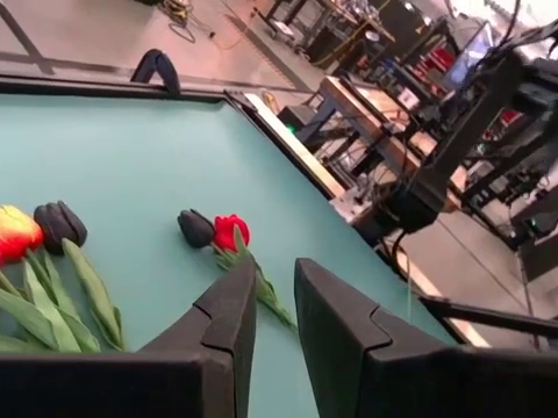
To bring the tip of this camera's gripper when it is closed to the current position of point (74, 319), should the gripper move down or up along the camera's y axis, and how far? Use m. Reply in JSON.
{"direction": "down", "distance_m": 0.060}

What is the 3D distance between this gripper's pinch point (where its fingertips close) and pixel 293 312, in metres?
0.35

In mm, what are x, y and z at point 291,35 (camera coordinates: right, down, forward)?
(166, -2538, 5541)

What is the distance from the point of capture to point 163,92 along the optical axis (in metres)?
0.59

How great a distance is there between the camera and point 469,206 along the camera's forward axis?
1679mm

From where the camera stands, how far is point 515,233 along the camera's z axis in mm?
1644

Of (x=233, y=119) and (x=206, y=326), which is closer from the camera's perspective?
(x=206, y=326)

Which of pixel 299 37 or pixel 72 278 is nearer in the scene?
pixel 72 278

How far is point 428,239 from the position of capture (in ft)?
12.04

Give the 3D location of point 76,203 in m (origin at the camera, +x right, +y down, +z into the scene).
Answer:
(-0.196, -0.005, 0.346)

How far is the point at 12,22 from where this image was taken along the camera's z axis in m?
1.97

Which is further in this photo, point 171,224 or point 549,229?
point 549,229

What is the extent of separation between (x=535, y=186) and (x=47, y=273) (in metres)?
2.54

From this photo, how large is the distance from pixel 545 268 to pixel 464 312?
510.9cm

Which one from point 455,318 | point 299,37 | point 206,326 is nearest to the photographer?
point 206,326

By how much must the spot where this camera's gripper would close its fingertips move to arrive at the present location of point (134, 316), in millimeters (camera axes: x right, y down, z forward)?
(-123, 72, 200)

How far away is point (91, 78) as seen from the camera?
0.48m

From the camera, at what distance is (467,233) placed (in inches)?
181.79

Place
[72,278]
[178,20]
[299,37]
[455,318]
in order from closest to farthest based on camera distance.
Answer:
[72,278], [455,318], [178,20], [299,37]

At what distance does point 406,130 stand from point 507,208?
1.02 metres

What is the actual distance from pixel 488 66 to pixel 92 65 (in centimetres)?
224.4

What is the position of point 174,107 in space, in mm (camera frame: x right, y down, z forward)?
(-167, -163, 591)

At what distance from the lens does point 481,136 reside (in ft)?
1.97

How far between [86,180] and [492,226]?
1692 mm

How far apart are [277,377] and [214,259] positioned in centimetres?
14.0

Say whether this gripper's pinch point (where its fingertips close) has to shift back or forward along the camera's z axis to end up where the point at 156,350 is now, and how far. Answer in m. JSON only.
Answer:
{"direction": "back", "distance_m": 0.055}

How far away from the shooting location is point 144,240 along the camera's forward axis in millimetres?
372
